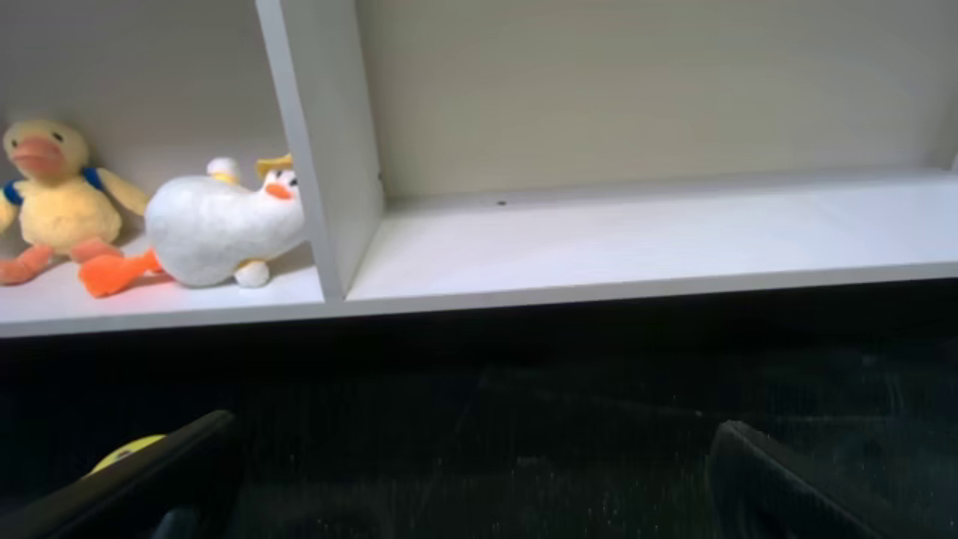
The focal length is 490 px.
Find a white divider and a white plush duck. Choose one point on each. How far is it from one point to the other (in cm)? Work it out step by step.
White divider: at (310, 29), depth ~ 28.6 cm
White plush duck: at (220, 226), depth ~ 31.4 cm
Gap across the image ~ 13.2 cm
Depth gap = 31.4 - 28.6 = 2.8 cm
Straight-line distance = sqrt(gap across the image**2 + depth gap**2) = sqrt(13.2**2 + 2.8**2) = 13.5 cm
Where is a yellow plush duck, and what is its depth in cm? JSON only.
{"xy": [62, 202], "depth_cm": 38.0}
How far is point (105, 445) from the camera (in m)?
0.344
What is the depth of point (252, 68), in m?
0.406
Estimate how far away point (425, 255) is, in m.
0.374
